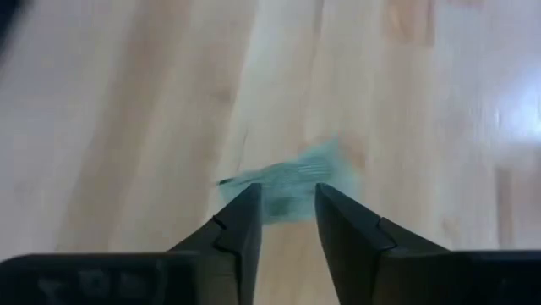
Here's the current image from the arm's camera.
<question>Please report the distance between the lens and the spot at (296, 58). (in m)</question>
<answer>about 0.188 m</answer>
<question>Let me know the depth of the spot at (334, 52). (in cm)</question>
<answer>about 19.3 cm</answer>
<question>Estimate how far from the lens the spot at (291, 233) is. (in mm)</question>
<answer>about 155 mm</answer>
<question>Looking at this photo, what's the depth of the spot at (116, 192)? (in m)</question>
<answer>about 0.150 m</answer>
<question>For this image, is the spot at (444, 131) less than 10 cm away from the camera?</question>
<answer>no</answer>
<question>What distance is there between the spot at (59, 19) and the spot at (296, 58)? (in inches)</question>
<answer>about 6.0 in</answer>
